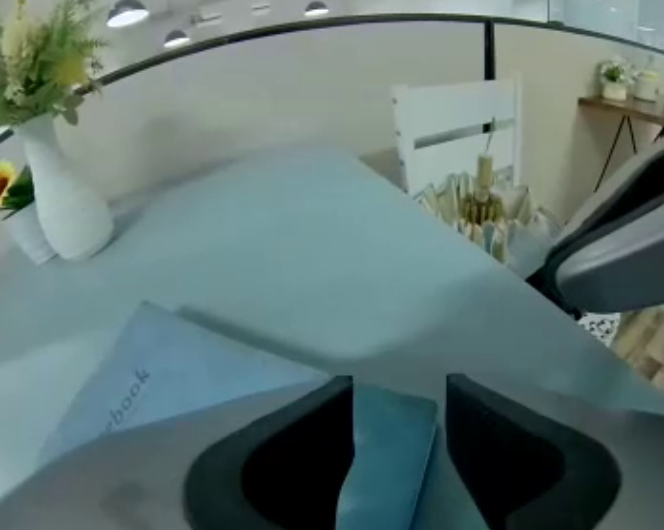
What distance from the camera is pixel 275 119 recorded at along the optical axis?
59.5 cm

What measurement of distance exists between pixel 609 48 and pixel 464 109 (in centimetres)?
102.5

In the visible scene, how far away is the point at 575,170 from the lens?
0.94 meters

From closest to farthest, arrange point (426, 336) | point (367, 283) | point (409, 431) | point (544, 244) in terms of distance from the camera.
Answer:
point (409, 431) → point (426, 336) → point (367, 283) → point (544, 244)

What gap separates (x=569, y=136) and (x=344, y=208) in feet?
3.80

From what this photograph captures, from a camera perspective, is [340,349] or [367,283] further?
[367,283]

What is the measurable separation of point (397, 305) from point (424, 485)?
0.11 metres

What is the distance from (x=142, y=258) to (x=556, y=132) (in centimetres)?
127.6

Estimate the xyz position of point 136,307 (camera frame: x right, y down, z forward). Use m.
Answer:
(-0.182, 0.041, 0.254)

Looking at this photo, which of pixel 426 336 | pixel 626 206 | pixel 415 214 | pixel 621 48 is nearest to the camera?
pixel 626 206

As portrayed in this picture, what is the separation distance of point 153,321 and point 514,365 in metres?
0.23

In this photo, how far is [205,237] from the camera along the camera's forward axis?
1.099ft

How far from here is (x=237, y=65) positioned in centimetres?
51.7

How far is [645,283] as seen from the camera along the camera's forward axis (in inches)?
2.24

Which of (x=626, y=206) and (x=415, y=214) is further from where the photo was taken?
(x=415, y=214)

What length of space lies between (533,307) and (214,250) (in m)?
0.29

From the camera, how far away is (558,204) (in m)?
1.02

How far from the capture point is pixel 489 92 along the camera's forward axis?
525 mm

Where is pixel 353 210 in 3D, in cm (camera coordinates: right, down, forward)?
(2.3, -5.9, 31.0)

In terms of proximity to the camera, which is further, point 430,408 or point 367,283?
point 367,283

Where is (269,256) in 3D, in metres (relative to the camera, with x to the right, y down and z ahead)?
(-0.058, -0.008, 0.274)

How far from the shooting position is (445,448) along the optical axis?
114mm

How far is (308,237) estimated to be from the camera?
0.937 ft
